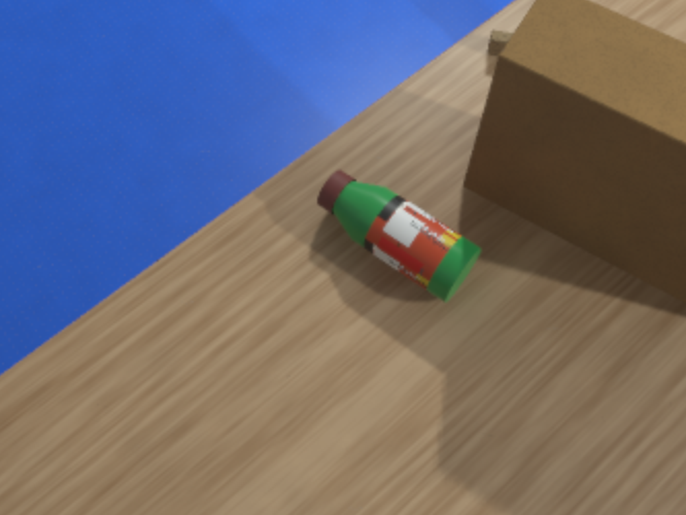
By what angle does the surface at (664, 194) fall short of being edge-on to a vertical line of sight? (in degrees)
0°
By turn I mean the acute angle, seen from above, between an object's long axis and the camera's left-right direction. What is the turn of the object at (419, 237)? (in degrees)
37°
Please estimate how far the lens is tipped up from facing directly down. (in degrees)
23°
